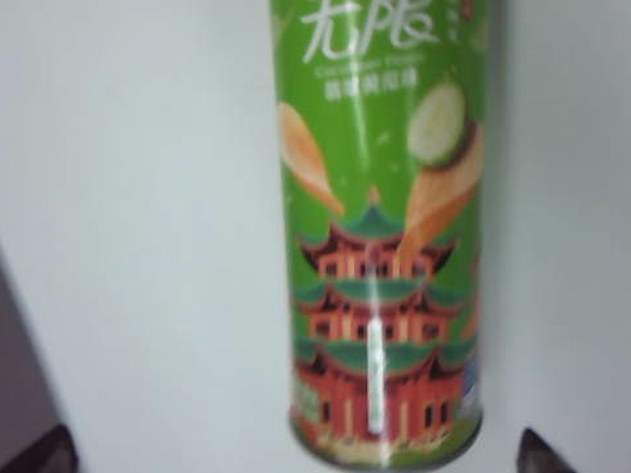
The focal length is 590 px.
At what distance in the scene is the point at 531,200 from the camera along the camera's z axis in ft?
0.683

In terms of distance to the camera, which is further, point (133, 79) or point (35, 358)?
point (35, 358)

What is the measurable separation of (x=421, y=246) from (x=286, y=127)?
5.2cm

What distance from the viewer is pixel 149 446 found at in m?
0.323

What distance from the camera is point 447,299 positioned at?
17.2 cm

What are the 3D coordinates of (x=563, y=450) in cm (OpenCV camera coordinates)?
(9.6, 8.2, 22.8)

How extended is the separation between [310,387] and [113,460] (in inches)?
7.83

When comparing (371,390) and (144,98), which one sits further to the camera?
(144,98)

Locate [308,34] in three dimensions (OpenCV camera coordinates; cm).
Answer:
(-0.2, -5.4, 15.7)

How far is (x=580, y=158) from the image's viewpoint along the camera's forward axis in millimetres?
198

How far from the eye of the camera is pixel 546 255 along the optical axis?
0.692 feet

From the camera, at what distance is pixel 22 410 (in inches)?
14.03

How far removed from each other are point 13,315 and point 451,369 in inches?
10.31

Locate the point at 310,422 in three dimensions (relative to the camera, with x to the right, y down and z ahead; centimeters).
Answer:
(-0.2, 5.9, 19.2)

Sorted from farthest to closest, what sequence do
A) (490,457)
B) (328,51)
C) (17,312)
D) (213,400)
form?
(17,312) → (213,400) → (490,457) → (328,51)

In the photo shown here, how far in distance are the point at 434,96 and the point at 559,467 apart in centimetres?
9.9

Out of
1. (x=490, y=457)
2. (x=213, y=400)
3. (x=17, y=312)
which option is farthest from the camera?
(x=17, y=312)

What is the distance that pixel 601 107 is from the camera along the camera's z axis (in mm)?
191

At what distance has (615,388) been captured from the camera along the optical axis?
214mm

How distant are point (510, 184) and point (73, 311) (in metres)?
0.232

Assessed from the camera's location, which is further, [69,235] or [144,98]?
[69,235]

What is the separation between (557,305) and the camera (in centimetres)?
21.4

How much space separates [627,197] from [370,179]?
9.6 centimetres
